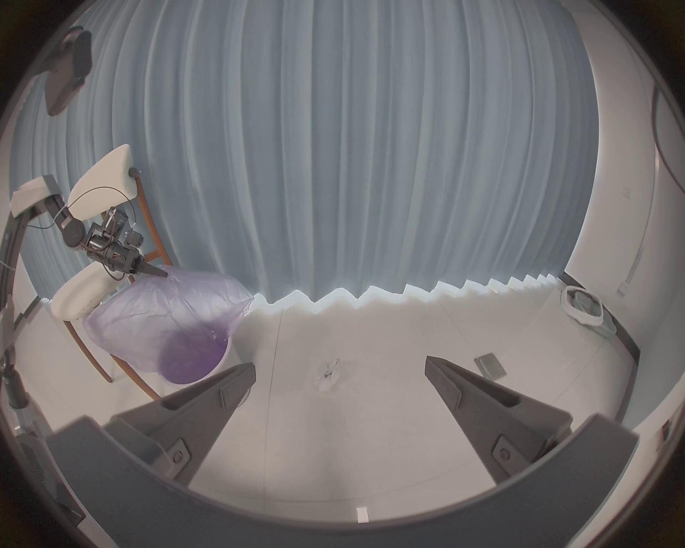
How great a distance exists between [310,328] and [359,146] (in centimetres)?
69.1

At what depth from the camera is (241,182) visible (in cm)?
53.6

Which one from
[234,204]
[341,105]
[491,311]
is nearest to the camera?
[341,105]

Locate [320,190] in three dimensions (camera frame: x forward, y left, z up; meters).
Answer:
(0.598, 0.074, 0.283)

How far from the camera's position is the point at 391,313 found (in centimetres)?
77.7

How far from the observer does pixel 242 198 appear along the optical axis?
22.61 inches

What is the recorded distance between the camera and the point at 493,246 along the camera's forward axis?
0.767m

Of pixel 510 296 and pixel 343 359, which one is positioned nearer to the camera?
pixel 343 359

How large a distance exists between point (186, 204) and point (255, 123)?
0.408 m

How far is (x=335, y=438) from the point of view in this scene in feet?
1.307

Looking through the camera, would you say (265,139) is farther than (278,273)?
No

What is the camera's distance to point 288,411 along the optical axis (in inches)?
17.98

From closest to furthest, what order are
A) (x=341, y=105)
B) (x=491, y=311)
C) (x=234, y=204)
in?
(x=341, y=105) < (x=234, y=204) < (x=491, y=311)

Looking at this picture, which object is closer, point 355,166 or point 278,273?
point 355,166

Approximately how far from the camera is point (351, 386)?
527 mm

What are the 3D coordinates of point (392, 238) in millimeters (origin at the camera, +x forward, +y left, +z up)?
(742, -207, 146)

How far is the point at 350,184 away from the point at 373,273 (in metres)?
0.398

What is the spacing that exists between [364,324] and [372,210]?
0.444m

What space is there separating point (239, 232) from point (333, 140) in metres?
0.495

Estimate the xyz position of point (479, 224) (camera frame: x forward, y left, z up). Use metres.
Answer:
(0.707, -0.627, 0.223)

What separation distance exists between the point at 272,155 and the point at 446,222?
0.713m

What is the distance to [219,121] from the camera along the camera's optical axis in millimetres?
443

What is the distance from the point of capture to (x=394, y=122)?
1.611ft
